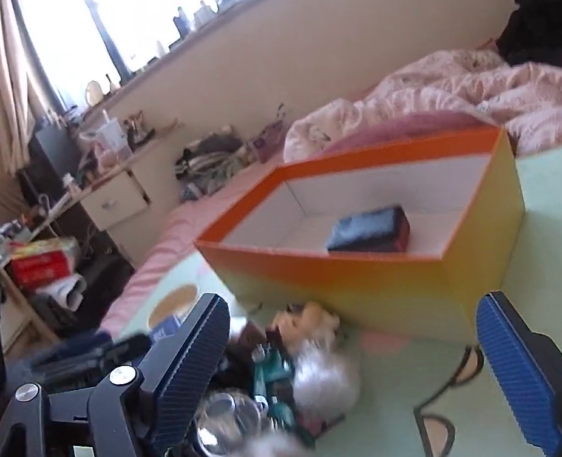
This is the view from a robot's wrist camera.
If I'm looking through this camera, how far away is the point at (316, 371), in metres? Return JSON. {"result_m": 0.185}
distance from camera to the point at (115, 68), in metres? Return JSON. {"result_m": 1.668}
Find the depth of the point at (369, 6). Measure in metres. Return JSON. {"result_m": 1.120}
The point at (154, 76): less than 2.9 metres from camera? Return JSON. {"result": true}
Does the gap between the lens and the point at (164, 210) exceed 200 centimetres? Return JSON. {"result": false}
